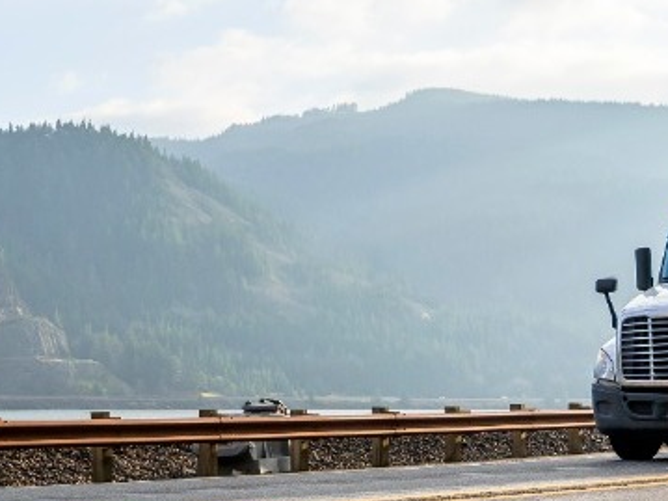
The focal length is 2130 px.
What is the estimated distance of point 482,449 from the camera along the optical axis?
93.9ft

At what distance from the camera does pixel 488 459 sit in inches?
1066

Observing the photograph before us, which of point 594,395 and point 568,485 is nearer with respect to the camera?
point 568,485

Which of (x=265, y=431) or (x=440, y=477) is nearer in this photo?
(x=440, y=477)

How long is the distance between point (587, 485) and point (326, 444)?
40.5 ft

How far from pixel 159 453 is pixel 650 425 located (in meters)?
7.28

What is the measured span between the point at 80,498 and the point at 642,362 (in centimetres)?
768

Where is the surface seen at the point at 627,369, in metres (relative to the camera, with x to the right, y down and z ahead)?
(2.81, 1.14, 20.61)

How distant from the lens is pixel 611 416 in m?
20.8

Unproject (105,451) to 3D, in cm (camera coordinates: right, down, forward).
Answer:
(-213, 187, 1977)

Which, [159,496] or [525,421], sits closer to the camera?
[159,496]

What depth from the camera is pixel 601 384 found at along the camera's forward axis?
20990 millimetres

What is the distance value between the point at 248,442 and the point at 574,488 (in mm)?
7116

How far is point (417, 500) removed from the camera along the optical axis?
13.7 metres

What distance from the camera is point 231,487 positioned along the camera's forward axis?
50.5ft

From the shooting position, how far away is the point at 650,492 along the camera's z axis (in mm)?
15205

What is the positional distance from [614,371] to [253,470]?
3.83m

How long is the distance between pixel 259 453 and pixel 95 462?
304 cm

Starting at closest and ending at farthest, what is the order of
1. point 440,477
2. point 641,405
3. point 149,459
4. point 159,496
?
point 159,496 < point 440,477 < point 641,405 < point 149,459

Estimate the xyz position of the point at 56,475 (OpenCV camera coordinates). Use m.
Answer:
(-3.05, 2.48, 23.33)

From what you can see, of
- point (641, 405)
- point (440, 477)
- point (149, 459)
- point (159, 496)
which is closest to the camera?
point (159, 496)

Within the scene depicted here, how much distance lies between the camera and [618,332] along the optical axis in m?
20.8

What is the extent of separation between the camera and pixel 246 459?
22.1 m
